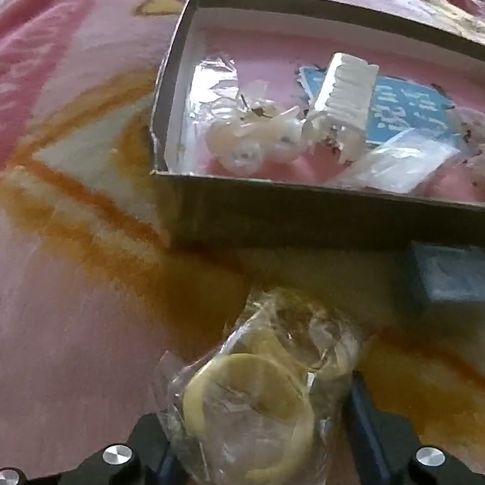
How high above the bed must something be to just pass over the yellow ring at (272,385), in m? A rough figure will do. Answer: ~0.03 m.
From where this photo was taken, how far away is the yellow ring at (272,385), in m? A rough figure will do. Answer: ~0.10 m.
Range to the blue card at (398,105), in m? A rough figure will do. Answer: ~0.23 m.
